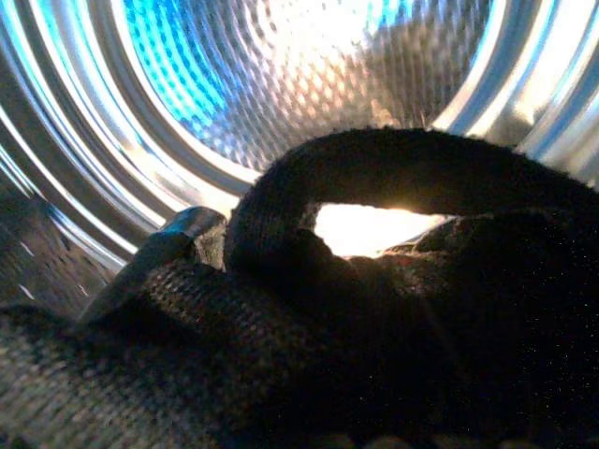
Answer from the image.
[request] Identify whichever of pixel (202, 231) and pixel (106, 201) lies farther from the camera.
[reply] Between pixel (202, 231) and pixel (106, 201), the more distant from the lens is pixel (106, 201).
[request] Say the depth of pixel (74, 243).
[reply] Seen from the camera, pixel (74, 243) lies at a depth of 38 centimetres.
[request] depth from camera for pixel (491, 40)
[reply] The estimated depth of pixel (491, 40) from the camera is 30 centimetres.
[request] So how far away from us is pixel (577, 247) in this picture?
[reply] Seen from the camera, pixel (577, 247) lies at a depth of 7 centimetres.
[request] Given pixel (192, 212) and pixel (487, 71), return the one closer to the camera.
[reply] The nearer to the camera, of pixel (192, 212) and pixel (487, 71), is pixel (192, 212).
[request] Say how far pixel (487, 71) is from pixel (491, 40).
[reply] The distance separating pixel (487, 71) and pixel (491, 40) is roughly 2 centimetres.
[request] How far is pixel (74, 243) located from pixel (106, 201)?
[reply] Pixel (74, 243) and pixel (106, 201) sit about 5 centimetres from each other.
